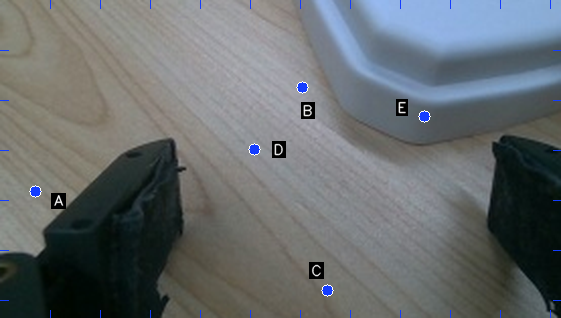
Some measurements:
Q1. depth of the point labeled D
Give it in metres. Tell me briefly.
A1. Roughly 0.116 meters.

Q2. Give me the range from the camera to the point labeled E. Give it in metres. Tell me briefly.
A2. That's 0.103 meters.

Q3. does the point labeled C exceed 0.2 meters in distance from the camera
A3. No.

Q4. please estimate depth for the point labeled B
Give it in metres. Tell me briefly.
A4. 0.124 meters, roughly.

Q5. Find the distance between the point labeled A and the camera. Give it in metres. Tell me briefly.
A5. The camera is 0.112 meters from the point labeled A.

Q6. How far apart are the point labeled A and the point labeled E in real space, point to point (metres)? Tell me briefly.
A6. The distance is about 0.097 meters.

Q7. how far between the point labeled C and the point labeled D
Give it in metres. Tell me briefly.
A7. Looks like 0.040 meters.

